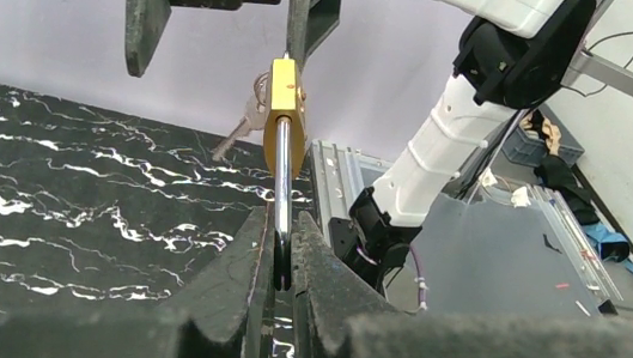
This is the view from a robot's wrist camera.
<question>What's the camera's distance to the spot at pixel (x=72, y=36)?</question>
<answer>76.2 cm.</answer>
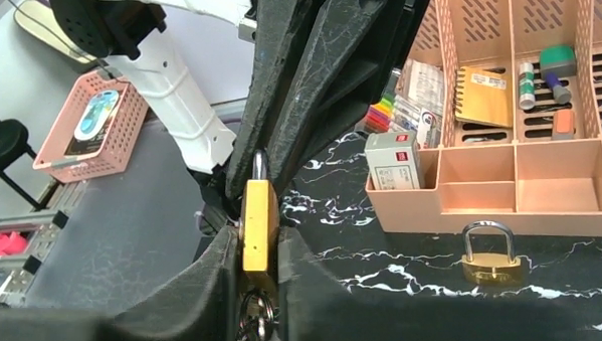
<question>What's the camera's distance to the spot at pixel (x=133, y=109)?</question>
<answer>99.6 cm.</answer>
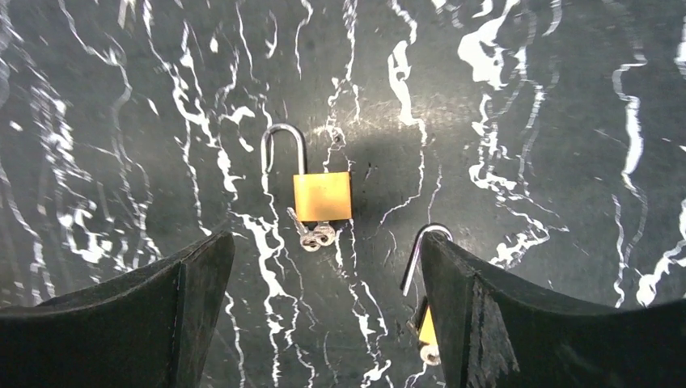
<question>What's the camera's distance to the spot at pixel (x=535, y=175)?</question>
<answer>23.0 cm.</answer>
